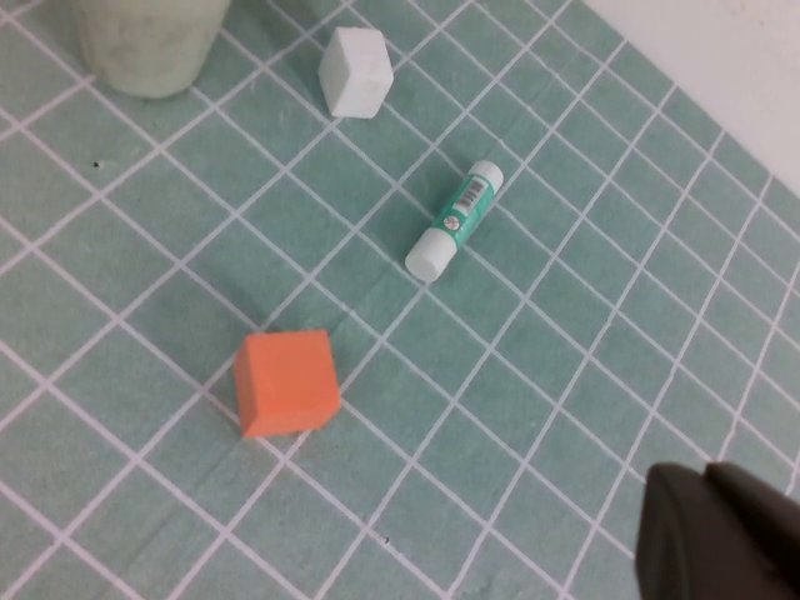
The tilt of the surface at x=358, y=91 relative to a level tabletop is 87 deg.
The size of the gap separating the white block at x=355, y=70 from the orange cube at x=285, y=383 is 144 mm.
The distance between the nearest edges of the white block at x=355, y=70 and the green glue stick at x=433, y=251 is 61 mm.
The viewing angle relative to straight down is 33 deg.
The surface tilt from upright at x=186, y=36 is 8 deg.
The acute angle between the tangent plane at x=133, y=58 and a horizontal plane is 82 deg.
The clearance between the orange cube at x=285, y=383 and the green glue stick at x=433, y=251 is 82 mm.
